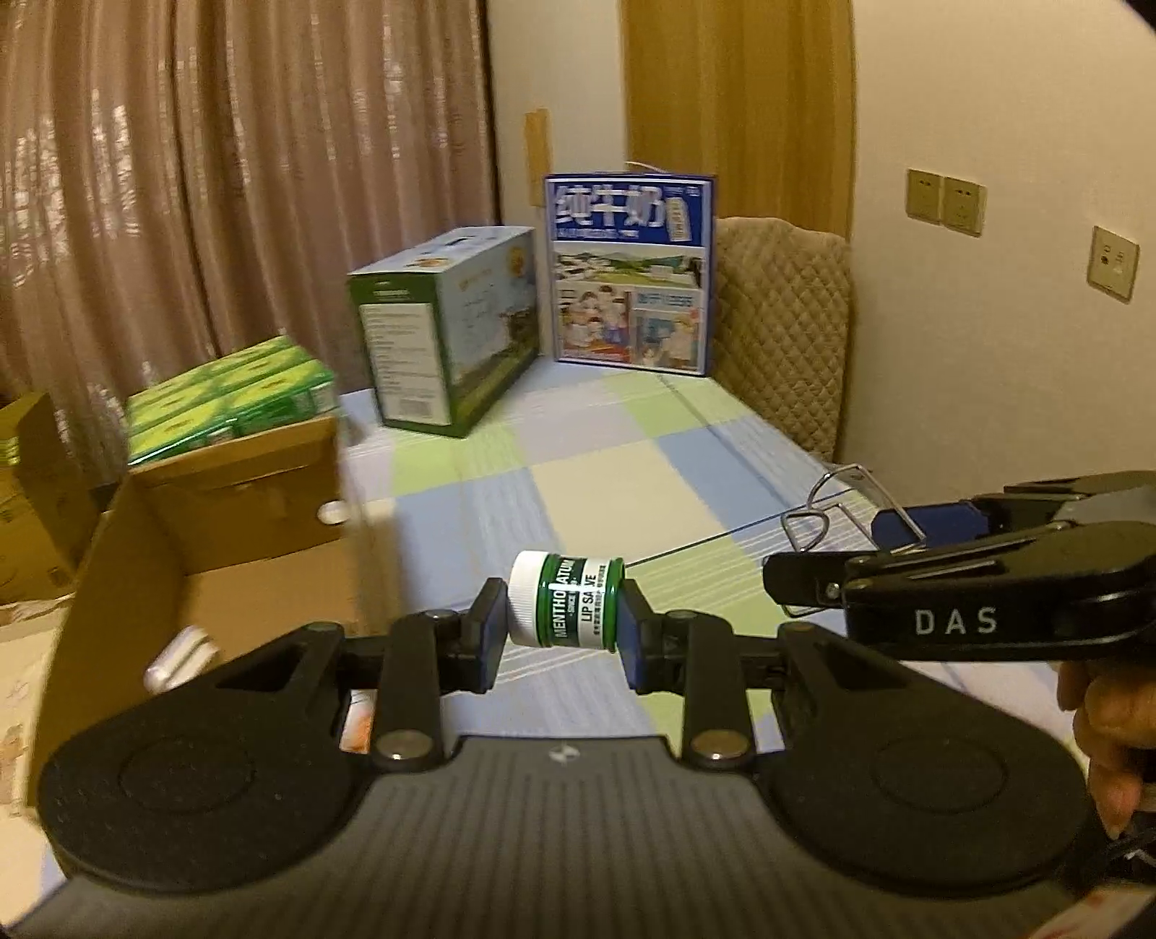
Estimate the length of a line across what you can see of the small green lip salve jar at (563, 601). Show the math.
True size ≈ 2.5 cm
Endpoints: (559, 647), (568, 556)
Apparent size = sqrt((568 - 559)^2 + (647 - 556)^2) = 91 px
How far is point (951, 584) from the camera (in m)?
0.094
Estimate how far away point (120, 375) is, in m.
1.258
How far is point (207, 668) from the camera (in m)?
0.301
